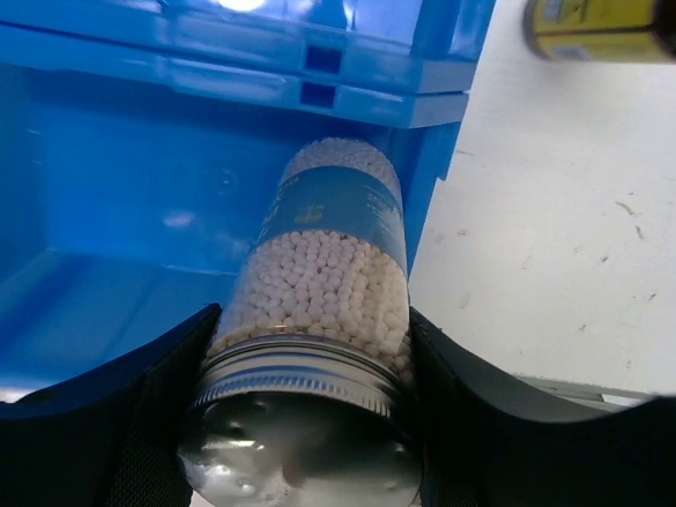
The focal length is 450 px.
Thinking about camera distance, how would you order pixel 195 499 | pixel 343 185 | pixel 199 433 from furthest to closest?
1. pixel 195 499
2. pixel 343 185
3. pixel 199 433

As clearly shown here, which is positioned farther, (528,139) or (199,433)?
(528,139)

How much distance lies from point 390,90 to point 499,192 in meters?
0.158

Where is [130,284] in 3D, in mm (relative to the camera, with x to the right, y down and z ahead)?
(-125, 19, 268)

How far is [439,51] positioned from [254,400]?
0.584ft

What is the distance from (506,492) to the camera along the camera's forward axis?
0.207 feet

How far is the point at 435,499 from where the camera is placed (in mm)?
101

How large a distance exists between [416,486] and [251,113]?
0.212 m

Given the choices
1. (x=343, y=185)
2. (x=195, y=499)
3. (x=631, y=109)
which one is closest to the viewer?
(x=343, y=185)

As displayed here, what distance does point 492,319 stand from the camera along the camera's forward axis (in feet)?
1.055

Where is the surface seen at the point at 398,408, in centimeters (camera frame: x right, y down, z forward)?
(1.2, 3.2, 9.2)

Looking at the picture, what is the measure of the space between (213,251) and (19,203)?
0.109 metres

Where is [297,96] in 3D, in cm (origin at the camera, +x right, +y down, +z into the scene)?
(-1.3, -5.0, 14.6)

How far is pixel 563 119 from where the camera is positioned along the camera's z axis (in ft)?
0.857

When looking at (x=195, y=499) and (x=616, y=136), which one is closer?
(x=616, y=136)

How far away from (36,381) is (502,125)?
0.272 m

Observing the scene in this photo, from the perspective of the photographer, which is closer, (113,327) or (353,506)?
(353,506)

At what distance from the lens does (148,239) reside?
284 millimetres

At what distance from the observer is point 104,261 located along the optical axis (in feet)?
0.928

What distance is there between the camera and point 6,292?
0.778 ft

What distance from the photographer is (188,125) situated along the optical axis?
0.254 metres

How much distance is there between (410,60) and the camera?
14.2 cm

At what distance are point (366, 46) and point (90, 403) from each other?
12.2 centimetres
